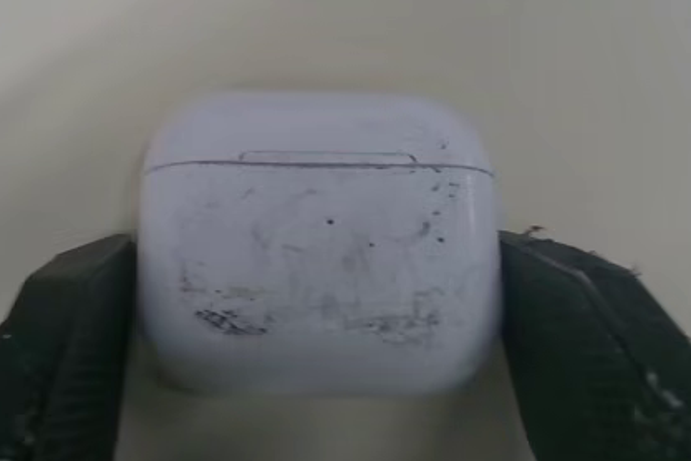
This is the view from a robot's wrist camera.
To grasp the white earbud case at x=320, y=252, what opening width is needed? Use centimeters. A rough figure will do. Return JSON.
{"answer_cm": 5}
